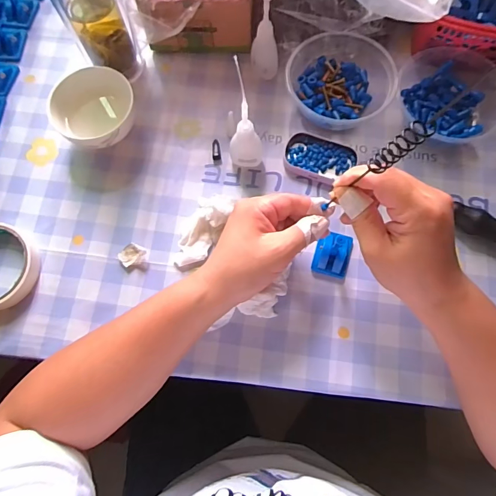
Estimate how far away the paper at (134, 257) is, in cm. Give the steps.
Edge pixels: (117, 255), (147, 255)
Actual size ≈ 3.1 cm
Size in pixels = 147 − 117 = 30 px
Focal length ≈ 380 px
Depth = focal length × actual size ÷ size in pixels = 380 × 3.1 ÷ 30 = 39.3 cm
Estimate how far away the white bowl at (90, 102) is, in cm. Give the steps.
Edge pixels: (46, 107), (133, 107)
Actual size ≈ 9.5 cm
Size in pixels = 133 − 46 = 87 px
Depth = focal length × actual size ÷ size in pixels = 380 × 9.5 ÷ 87 = 41.5 cm
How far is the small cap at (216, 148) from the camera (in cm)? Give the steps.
Edge pixels: (214, 139), (217, 160)
Actual size ≈ 2.5 cm
Size in pixels = √((217 − 214)² + (160 − 139)²) = 21 px
Depth = focal length × actual size ÷ size in pixels = 380 × 2.5 ÷ 21 = 45.2 cm
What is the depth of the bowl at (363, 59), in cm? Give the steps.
Edge pixels: (285, 78), (398, 78)
Actual size ≈ 12.6 cm
Size in pixels = 398 − 285 = 113 px
Depth = focal length × actual size ÷ size in pixels = 380 × 12.6 ÷ 113 = 42.4 cm
